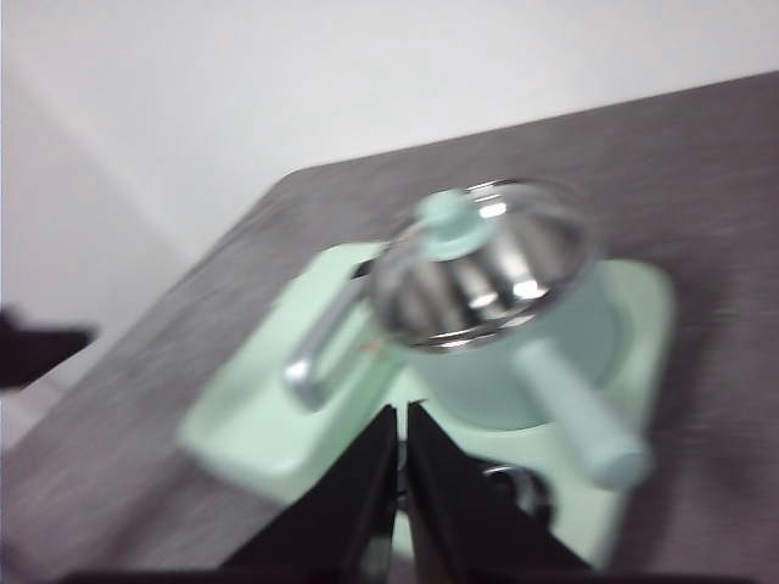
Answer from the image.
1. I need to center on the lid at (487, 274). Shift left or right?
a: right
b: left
a
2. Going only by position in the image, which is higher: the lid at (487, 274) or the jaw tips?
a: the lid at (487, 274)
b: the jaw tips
a
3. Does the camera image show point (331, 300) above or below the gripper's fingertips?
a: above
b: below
a
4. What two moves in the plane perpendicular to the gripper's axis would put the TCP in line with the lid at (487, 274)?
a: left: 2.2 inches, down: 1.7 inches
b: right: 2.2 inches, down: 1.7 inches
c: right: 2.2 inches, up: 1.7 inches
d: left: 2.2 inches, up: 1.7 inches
b
